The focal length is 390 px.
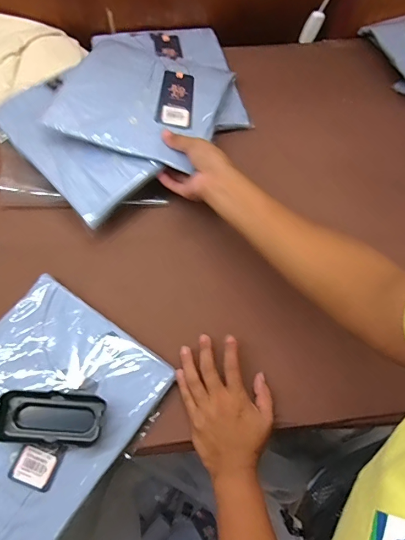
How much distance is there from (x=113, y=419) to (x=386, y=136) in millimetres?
592

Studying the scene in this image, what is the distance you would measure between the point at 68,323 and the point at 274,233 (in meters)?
0.264

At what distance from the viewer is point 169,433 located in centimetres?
45.1

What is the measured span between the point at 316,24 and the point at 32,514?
2.719ft

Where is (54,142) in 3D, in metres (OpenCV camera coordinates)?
(-0.199, -0.172, 0.520)

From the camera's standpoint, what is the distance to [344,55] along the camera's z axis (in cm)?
68.5

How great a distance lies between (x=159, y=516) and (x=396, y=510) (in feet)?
2.888

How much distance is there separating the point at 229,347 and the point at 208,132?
0.293 metres

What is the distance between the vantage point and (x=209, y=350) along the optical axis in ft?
1.504

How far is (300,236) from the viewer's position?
0.400 meters

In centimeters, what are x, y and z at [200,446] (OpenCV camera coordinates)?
(-0.2, 19.7, 43.2)

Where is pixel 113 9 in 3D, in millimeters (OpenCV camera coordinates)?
(-152, -443, 655)

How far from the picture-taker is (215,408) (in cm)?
43.1

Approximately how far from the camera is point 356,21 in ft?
2.236

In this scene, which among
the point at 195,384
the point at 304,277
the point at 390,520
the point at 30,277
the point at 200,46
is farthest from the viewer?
the point at 200,46

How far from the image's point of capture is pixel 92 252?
0.519 metres

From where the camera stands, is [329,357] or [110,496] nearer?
[329,357]

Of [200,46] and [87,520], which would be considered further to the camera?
[87,520]

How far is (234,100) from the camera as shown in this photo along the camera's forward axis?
0.600 m

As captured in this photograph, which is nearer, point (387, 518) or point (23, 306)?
point (387, 518)

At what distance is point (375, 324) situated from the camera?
368mm

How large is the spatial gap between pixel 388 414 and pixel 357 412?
0.033 m

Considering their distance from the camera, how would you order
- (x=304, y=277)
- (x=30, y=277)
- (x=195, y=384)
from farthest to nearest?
(x=30, y=277), (x=195, y=384), (x=304, y=277)
